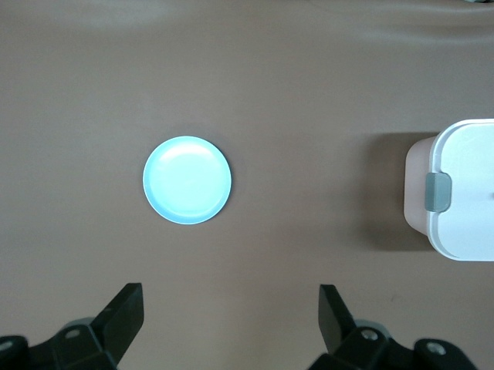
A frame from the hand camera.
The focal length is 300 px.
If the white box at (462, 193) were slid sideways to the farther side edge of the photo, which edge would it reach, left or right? Left
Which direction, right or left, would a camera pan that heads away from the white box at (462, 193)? Left
